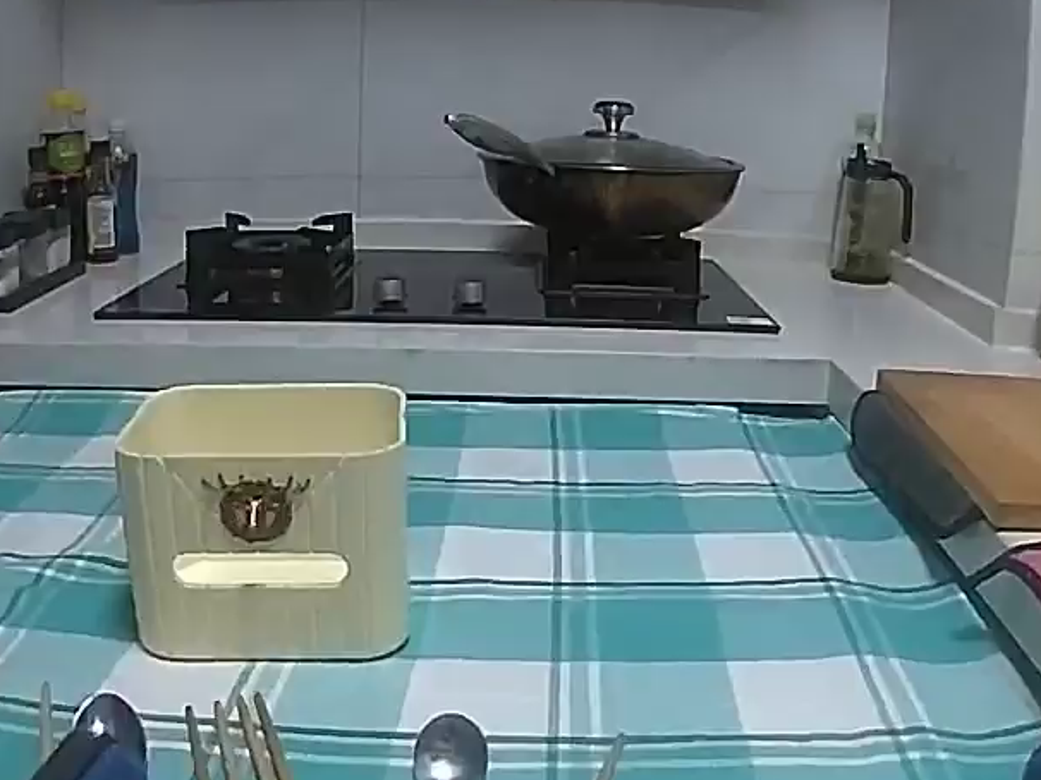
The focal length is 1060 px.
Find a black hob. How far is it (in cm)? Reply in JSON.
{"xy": [237, 270], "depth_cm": 119.2}
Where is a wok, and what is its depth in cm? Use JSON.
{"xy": [610, 177], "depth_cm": 113.2}
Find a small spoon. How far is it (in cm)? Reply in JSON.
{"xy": [447, 751], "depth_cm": 47.0}
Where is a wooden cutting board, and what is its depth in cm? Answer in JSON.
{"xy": [1040, 449], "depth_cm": 71.9}
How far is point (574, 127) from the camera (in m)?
1.499
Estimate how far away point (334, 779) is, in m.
0.472
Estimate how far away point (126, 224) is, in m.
1.439
